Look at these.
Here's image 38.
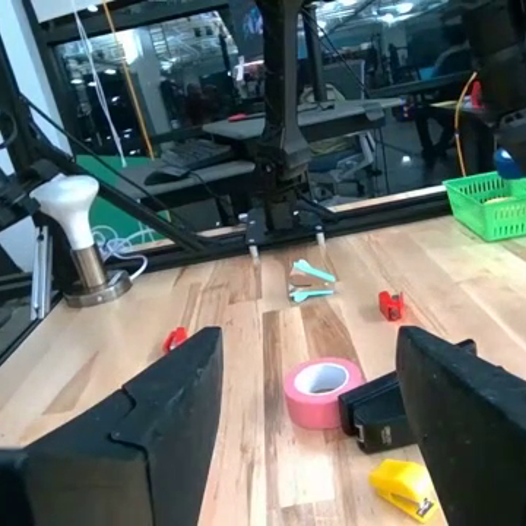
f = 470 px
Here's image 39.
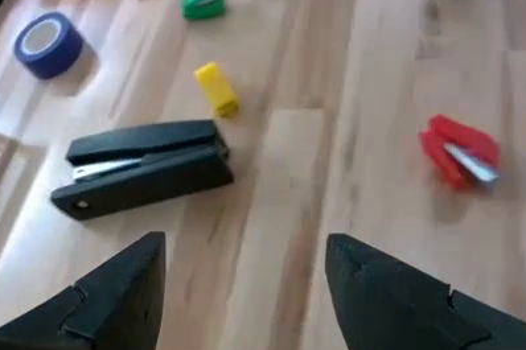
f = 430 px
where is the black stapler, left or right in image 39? left
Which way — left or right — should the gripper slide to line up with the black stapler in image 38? right
